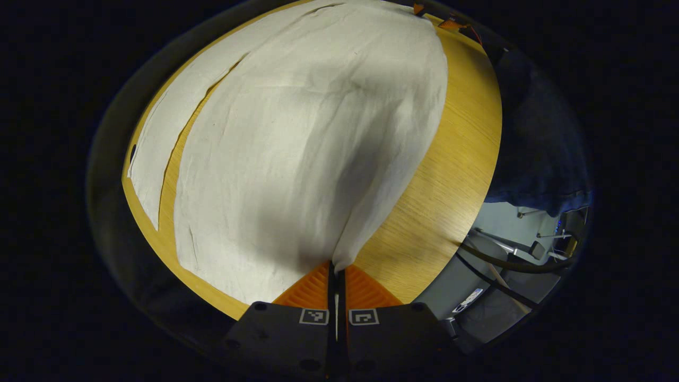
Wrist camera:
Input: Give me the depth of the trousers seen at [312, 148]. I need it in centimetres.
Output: 13.0cm
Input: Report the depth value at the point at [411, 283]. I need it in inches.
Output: 5.3in
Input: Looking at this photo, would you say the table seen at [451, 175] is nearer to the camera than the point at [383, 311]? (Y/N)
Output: N
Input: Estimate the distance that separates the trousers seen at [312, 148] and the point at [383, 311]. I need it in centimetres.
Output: 13.3cm
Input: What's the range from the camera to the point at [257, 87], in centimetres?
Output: 12.4cm
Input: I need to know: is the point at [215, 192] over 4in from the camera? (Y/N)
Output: Y
